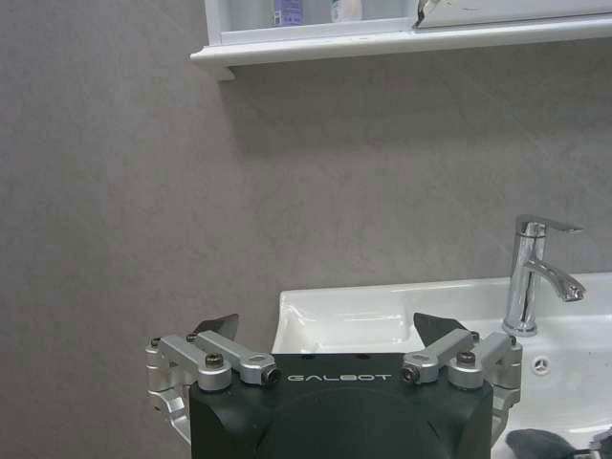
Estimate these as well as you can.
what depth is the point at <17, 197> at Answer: approximately 65.8 cm
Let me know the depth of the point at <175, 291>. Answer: approximately 68.5 cm
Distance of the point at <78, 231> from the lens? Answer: approximately 66.7 cm
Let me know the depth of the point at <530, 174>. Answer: approximately 62.0 cm
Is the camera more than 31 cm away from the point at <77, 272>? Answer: yes
